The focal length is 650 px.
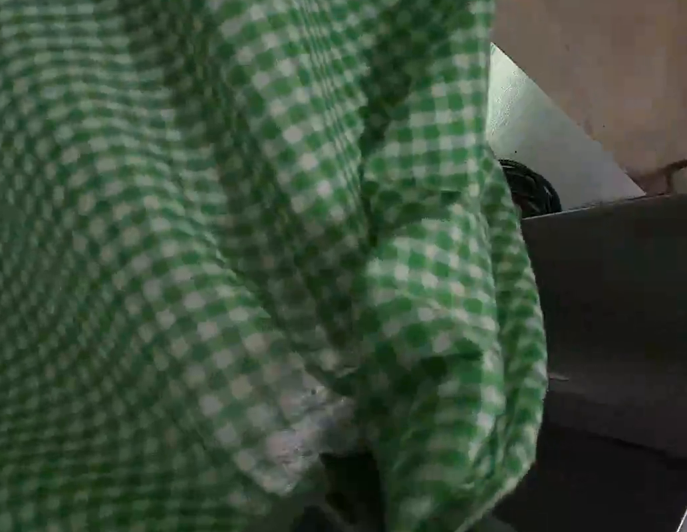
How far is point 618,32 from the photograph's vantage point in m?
0.802

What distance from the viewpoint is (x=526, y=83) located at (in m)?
0.624

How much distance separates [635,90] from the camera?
31.87 inches

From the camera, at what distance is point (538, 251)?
0.311m

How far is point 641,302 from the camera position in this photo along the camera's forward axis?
0.796 ft

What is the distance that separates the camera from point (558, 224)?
0.310 metres

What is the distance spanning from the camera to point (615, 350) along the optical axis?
0.259 m

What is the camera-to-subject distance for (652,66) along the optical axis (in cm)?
82.2
